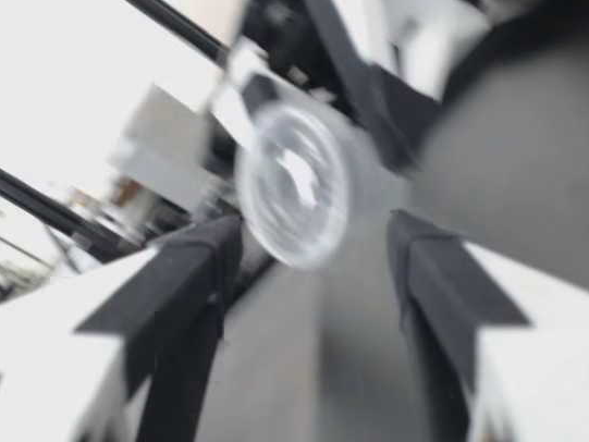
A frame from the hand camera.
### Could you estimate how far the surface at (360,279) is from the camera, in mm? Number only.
568

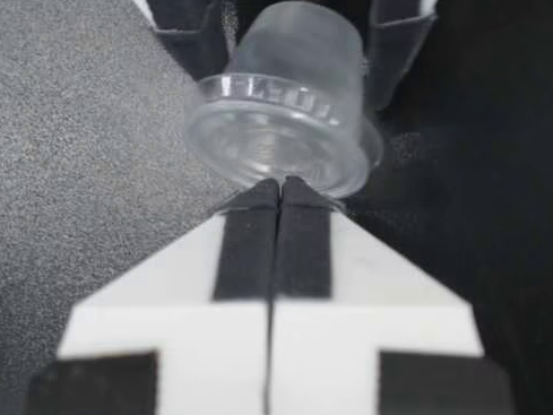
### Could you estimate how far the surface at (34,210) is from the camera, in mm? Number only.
208

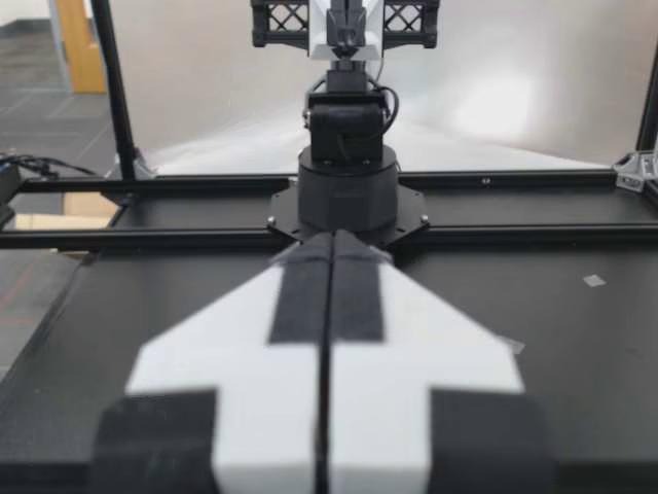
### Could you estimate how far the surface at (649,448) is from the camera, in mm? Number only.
513

